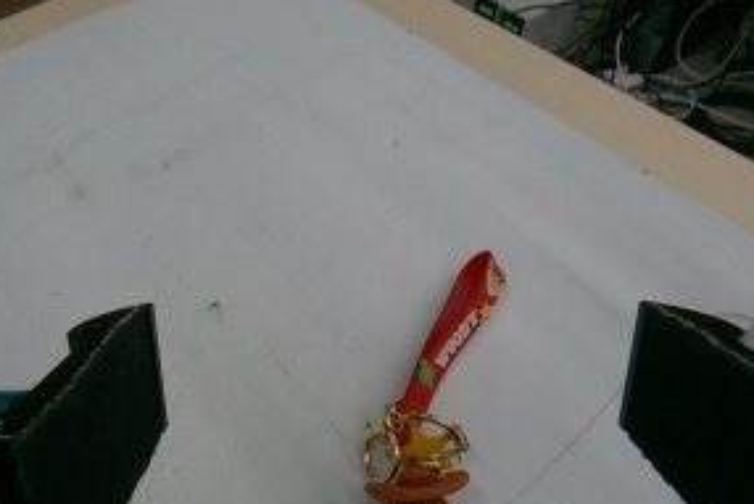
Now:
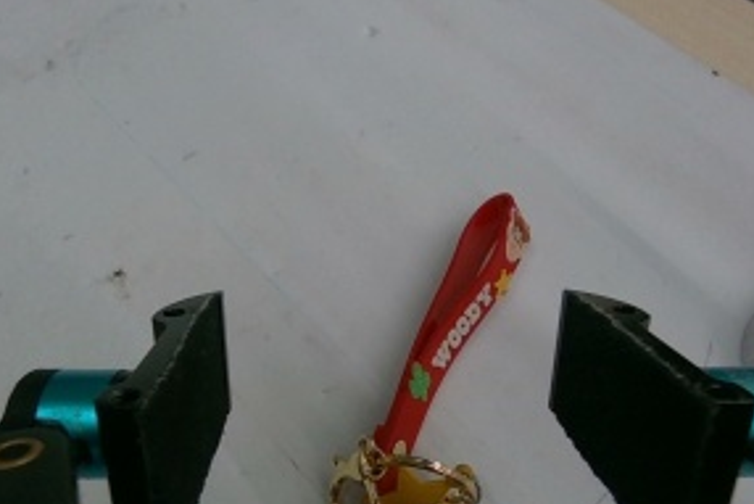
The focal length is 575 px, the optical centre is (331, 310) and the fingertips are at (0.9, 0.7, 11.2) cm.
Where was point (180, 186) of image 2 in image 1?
[258, 247]
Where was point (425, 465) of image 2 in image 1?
[430, 418]
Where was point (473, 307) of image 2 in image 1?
[464, 325]
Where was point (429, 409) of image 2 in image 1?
[435, 393]
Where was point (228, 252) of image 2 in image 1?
[292, 291]
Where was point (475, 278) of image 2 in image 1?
[465, 306]
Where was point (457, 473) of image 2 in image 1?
[453, 427]
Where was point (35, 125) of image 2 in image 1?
[156, 205]
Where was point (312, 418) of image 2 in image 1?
[350, 400]
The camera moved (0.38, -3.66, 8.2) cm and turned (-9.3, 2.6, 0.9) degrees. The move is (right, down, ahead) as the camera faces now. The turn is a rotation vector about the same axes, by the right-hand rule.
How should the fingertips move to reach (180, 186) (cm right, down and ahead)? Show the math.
Same point in image 1: (258, 247)
Lens distortion: small
Without the rotation = (258, 247) rotated by (9.3, -2.6, -0.9) degrees = (227, 151)
Shift in x = 227 - 180 = 47 px
Pixels from centre = 227 - 331 = -104 px
Depth = (focal length × move right - pixels from centre × move ahead) / shift = (575 × 0.38 - (-104) × 8.2) / 47 = (218.5 - (-852.8)) / 47 = 1071.3 / 47 = 22.8 cm
Right of the camera = (x - centre x) × depth / focal length = (180 - 331) × 22.8 / 575 = -6.0 cm
Down from the camera = (y - centre y) × depth / focal length = (186 - 310) × 22.8 / 575 = -4.9 cm
Offset = (right, down, depth) - fingertips = (-6.0, -4.9, 22.8) - (0.9, 0.7, 11.2) = (-6.9, -5.6, 11.6) cm
If I closed now, would that point be between the fingertips? no
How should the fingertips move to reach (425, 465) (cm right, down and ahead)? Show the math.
Same point in image 1: (430, 418)
Lens distortion: small
Without the rotation = (430, 418) rotated by (9.3, -2.6, -0.9) degrees = (403, 322)
Shift in y = 322 - 465 = -143 px
Pixels from centre = 322 - 310 = 12 px
Depth = (focal length × move down - pixels from centre × move ahead) / shift = (575 × (-3.66) - 12 × 8.2) / (-143) = (-2104.5 - 98.4) / (-143) = -2202.9 / (-143) = 15.4 cm
Right of the camera = (x - centre x) × depth / focal length = (425 - 331) × 15.4 / 575 = 2.5 cm
Down from the camera = (y - centre y) × depth / focal length = (465 - 310) × 15.4 / 575 = 4.2 cm
Offset = (right, down, depth) - fingertips = (2.5, 4.2, 15.4) - (0.9, 0.7, 11.2) = (1.6, 3.5, 4.2) cm
If I closed now, would that point be between the fingertips? no
